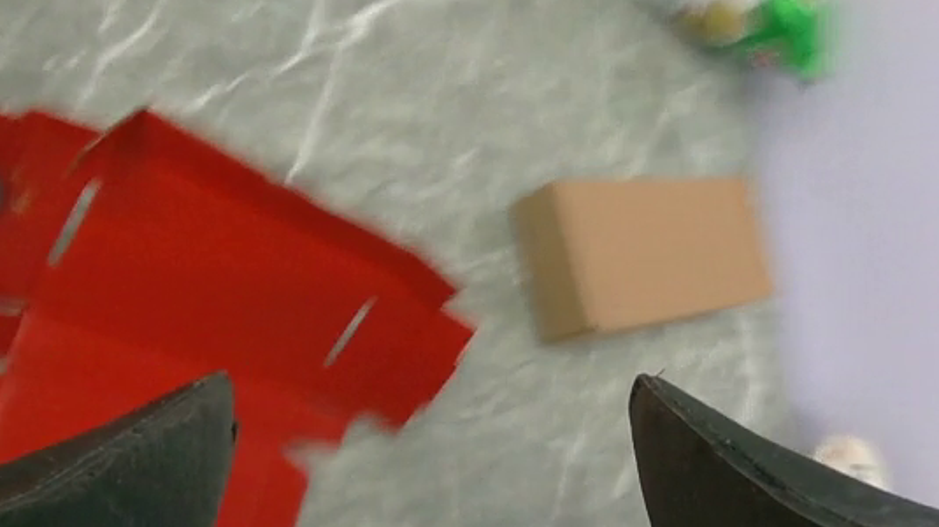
The estimated width of the brown box is 92 mm.
The brown box appears at a camera distance of 426 mm.
